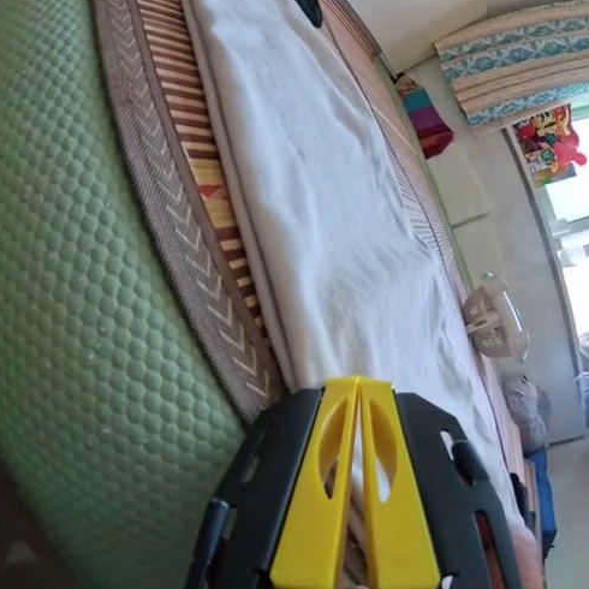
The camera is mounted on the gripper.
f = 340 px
How much distance separates the camera from the spot at column 248, row 251? Approx. 20.8 cm
Range to the spot at column 495, row 140? Approx. 187.1 cm
How far from the camera would you say the spot at column 469, row 228 is? Approx. 201.0 cm
How far off is the spot at column 369, row 243 from whoever took this picture? Approx. 33.5 cm
Report the depth value at the spot at column 93, row 214. Approx. 15.2 cm
Checking: how far is the spot at column 571, row 485 from my camera right now? Approx. 147.6 cm
What's the as-the-crow-flies distance from the spot at column 369, row 243 to the spot at column 495, row 140? Approx. 217.4 cm
